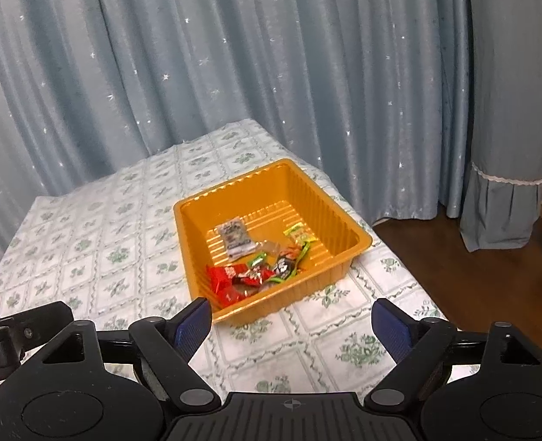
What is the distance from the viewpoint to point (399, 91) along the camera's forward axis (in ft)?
3.813

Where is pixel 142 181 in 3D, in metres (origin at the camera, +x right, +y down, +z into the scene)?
(-0.334, -0.100, 0.796)

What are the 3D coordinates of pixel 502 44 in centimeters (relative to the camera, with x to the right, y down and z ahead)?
(74.3, -58.3, 75.2)

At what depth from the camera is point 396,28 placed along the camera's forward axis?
3.311 feet

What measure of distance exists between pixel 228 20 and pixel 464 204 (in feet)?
4.057

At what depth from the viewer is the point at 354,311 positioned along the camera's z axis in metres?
0.364

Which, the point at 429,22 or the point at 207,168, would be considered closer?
the point at 207,168

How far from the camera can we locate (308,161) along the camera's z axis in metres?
1.210

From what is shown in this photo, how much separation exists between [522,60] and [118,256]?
127.8 cm

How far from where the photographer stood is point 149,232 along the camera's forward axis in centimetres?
60.5

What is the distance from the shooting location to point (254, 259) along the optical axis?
456 mm

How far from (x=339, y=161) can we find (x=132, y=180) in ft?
2.367

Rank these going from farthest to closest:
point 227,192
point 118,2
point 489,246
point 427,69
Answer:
point 489,246, point 427,69, point 118,2, point 227,192

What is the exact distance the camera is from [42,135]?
2.688ft

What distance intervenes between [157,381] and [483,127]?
1333 mm

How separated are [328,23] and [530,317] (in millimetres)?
1319

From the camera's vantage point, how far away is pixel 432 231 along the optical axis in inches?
57.08

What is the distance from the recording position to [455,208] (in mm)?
1387

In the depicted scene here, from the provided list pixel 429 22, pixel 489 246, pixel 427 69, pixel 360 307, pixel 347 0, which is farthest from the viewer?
pixel 489 246

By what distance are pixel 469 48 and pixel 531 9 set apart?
340mm

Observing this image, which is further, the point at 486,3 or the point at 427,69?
the point at 427,69

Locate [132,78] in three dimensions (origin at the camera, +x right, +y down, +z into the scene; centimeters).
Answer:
(-40.4, -40.7, 82.1)
